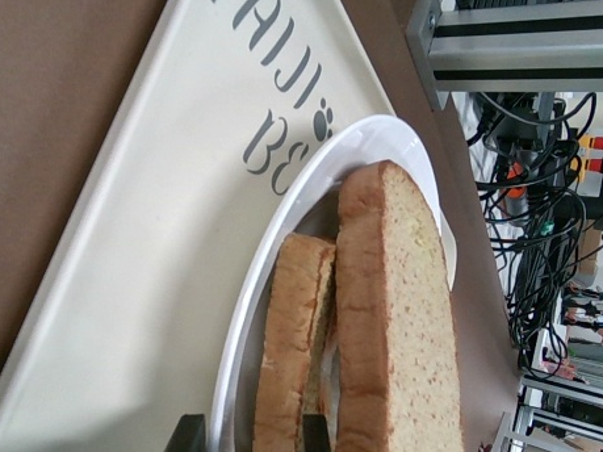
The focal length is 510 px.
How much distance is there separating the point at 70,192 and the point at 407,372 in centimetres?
13.3

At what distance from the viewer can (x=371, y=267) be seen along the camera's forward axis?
18.8 centimetres

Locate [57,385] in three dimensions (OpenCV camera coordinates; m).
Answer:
(-0.067, 0.044, 0.135)

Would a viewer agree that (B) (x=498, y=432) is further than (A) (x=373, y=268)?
Yes

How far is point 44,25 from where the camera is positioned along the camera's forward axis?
4.92 inches

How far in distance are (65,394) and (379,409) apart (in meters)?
0.100

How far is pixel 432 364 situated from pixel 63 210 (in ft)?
0.522

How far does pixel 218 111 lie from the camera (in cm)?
18.1

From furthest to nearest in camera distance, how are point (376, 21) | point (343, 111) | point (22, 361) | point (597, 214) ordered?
point (597, 214), point (376, 21), point (343, 111), point (22, 361)

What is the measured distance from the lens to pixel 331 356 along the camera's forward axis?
19.3 cm

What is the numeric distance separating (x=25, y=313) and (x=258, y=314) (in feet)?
0.291

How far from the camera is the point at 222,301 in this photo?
0.641 ft

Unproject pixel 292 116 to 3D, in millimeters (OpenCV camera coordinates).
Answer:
(-4, -47, 222)

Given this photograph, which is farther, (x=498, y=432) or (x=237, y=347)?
(x=498, y=432)

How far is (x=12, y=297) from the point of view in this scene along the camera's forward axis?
4.91 inches

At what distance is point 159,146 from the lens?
159 mm

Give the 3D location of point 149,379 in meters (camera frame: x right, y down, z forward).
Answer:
(-0.051, 0.051, 0.165)

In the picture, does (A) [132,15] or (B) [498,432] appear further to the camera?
(B) [498,432]

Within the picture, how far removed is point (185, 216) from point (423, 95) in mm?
251

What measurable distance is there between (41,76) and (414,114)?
277mm

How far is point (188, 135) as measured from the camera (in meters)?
0.170

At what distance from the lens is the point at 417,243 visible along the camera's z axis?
0.224m

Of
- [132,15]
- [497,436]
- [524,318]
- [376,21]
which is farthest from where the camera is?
[524,318]
